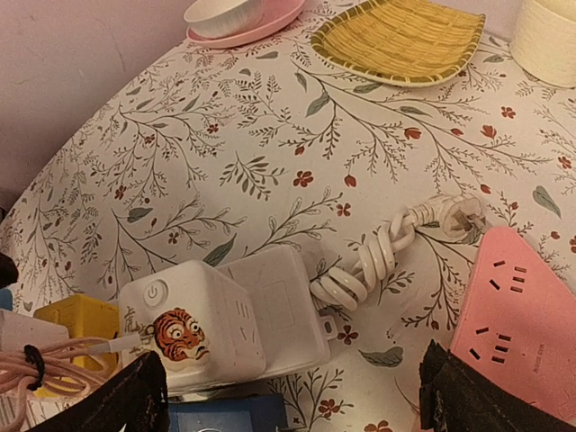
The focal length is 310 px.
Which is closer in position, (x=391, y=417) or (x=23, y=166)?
(x=391, y=417)

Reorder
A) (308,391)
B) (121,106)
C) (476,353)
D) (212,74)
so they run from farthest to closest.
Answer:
(121,106) > (212,74) > (308,391) > (476,353)

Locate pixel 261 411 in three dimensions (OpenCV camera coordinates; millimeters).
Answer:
(-14, 101, 135)

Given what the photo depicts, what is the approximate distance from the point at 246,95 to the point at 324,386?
0.972ft

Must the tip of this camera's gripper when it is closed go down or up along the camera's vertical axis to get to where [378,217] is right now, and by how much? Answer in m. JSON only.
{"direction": "up", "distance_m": 0.050}

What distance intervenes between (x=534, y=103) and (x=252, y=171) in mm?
295

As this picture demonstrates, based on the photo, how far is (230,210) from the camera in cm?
25.6

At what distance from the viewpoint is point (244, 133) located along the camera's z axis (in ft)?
0.975

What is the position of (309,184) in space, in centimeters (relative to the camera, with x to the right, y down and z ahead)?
(1.6, -2.4, 24.8)

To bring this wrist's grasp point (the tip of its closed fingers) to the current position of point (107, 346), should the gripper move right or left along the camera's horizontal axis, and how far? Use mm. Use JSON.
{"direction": "left", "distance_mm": 82}

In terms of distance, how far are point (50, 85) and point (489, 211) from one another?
24.99 inches

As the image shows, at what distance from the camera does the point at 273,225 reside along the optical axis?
0.239 metres

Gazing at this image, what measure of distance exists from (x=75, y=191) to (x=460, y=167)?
1.437 ft

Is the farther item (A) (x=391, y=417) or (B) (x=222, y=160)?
(B) (x=222, y=160)

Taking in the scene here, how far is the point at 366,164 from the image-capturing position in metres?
0.244

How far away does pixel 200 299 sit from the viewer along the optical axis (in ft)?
0.412

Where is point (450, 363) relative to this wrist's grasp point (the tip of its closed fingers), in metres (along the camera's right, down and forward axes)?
(0.047, -0.007, -0.017)

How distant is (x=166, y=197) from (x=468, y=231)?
266 millimetres

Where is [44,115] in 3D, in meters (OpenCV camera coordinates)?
(-0.436, -0.175, 0.406)

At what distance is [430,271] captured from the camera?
0.627ft

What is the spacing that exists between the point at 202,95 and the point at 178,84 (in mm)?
68

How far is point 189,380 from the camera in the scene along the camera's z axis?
11.2 centimetres

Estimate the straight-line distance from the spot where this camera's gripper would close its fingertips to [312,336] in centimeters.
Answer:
7.3

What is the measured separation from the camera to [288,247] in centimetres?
19.3

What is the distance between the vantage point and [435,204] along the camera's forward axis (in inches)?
7.99

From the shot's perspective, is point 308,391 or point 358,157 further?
point 358,157

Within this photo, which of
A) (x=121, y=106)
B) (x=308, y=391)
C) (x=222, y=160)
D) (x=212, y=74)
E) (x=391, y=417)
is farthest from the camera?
(x=121, y=106)
